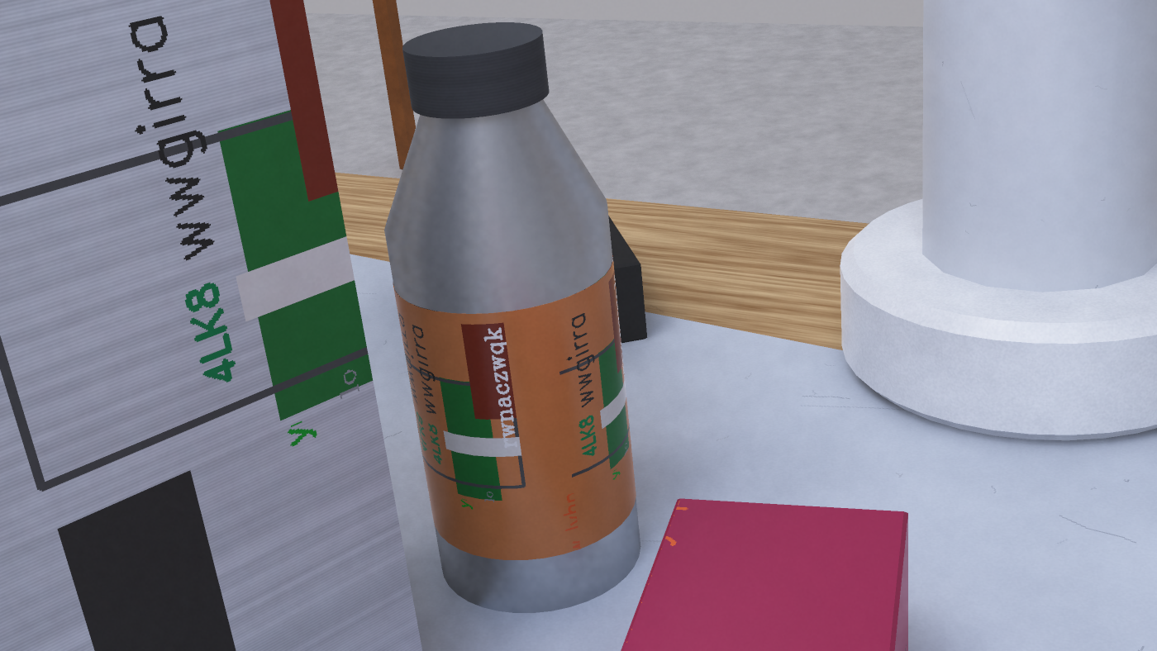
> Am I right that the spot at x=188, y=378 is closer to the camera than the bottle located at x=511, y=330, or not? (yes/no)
yes
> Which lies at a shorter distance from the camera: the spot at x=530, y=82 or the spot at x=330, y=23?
spot at x=530, y=82
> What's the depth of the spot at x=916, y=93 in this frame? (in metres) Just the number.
3.994
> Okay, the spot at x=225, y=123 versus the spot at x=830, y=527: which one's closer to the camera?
spot at x=225, y=123
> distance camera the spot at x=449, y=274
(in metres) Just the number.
0.288
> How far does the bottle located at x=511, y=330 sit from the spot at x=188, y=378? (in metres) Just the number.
0.080
